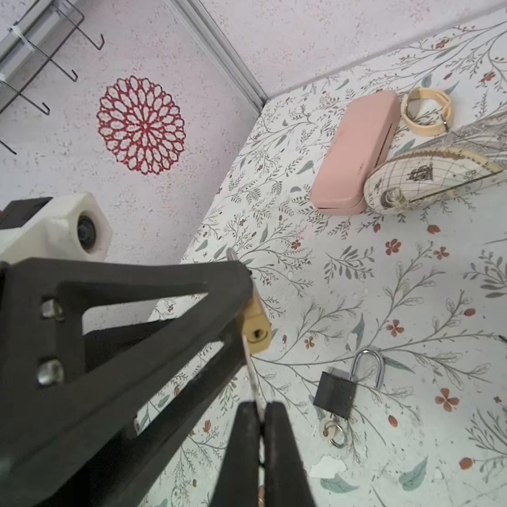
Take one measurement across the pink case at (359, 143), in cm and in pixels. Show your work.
Real size ≈ 16.7 cm
Edge pixels: (332, 214), (380, 91)
Apparent size = √((380 − 332)² + (214 − 91)²) = 132 px
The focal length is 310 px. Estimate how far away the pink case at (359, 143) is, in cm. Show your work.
Depth = focal length × real size / apparent size = 310 × 16.7 / 132 = 39.2 cm
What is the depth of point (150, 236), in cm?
62.7
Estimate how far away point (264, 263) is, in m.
0.430
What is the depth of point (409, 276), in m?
0.288
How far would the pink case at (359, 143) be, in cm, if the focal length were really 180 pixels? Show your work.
Depth = focal length × real size / apparent size = 180 × 16.7 / 132 = 22.8 cm
